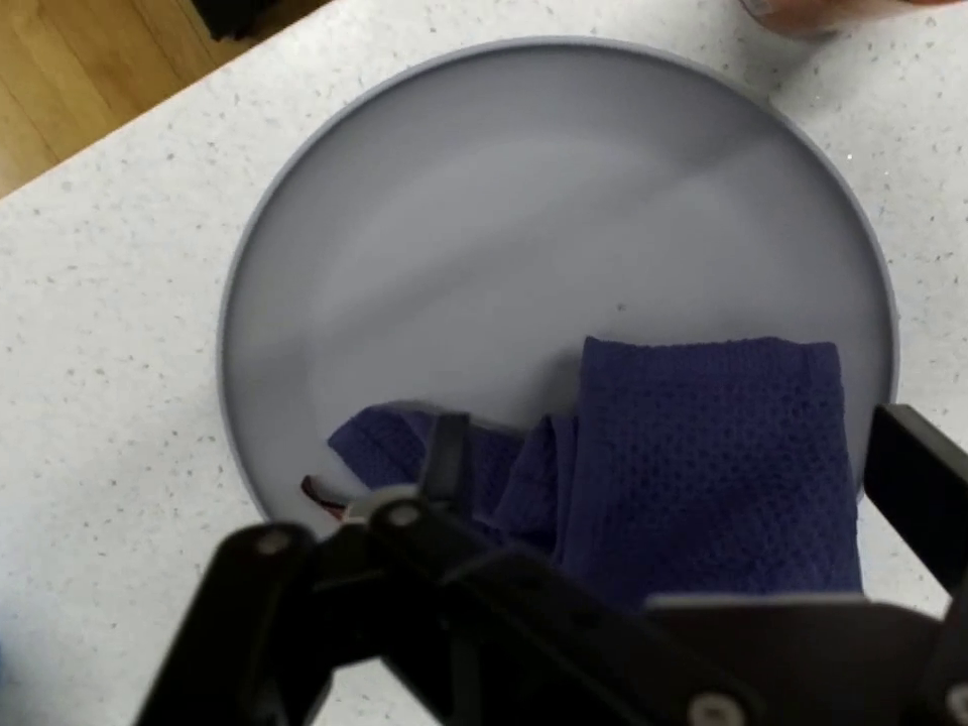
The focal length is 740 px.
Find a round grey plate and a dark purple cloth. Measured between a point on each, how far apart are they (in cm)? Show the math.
Round grey plate: pixel (554, 195), depth ≈ 27.7 cm
Dark purple cloth: pixel (680, 492), depth ≈ 24.8 cm
Gap across the image ≈ 11.5 cm
Depth gap = 27.7 − 24.8 = 2.9 cm
Total distance = √(gap across the image² + depth gap²) = √(11.5² + 2.9²) = 11.9 cm
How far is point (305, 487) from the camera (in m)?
0.310
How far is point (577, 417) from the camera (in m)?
0.254
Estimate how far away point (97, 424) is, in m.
0.312
